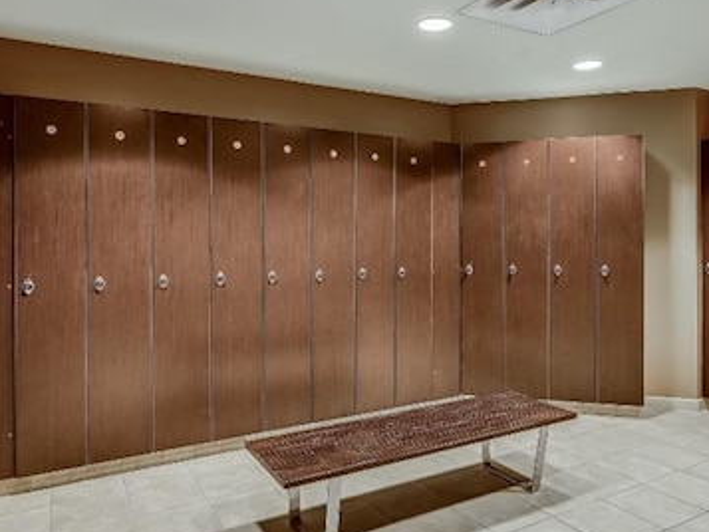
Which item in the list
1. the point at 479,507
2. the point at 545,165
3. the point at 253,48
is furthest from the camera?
the point at 545,165

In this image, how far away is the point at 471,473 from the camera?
3.58 meters

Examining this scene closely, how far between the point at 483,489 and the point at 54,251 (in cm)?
298

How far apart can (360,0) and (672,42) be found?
2.13m

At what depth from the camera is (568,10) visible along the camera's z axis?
3.01 meters

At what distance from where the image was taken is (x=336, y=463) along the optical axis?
2611 millimetres

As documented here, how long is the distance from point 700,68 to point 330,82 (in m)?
2.85

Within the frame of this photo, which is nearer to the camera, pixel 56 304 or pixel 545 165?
pixel 56 304

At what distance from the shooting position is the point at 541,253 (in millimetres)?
4838

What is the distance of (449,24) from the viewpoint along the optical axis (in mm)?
3272

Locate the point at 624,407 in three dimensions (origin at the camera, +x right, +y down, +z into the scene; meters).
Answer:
(2.29, 1.19, 4.66)

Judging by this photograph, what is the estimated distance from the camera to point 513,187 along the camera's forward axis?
16.1 feet

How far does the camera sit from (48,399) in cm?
355

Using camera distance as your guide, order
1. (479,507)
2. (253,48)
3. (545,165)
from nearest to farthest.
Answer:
1. (479,507)
2. (253,48)
3. (545,165)

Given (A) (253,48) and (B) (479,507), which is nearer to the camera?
(B) (479,507)

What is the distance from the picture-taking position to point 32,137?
11.3ft

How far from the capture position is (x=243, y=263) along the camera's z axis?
4.14 meters

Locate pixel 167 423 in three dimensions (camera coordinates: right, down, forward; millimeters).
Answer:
(-1255, 1066, 3889)

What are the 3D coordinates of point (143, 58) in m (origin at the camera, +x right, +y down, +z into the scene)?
(-1.45, -1.44, 3.93)

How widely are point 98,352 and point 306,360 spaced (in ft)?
4.86

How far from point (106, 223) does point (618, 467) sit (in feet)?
12.0

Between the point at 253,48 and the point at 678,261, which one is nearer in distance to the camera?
the point at 253,48

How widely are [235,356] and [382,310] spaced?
1.31 m
